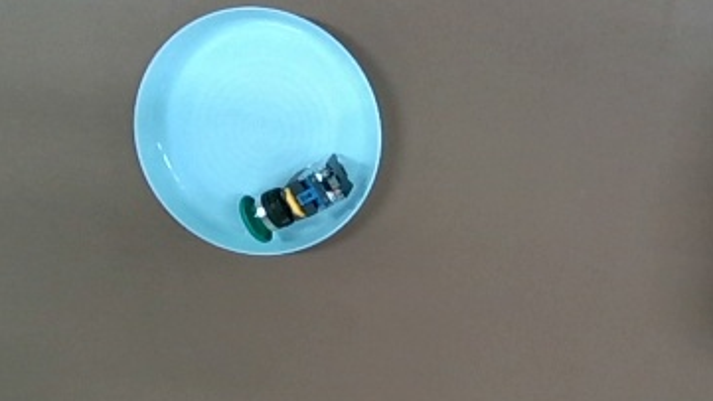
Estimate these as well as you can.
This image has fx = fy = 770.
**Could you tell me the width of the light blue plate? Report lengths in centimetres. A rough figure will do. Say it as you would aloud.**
eighteen centimetres

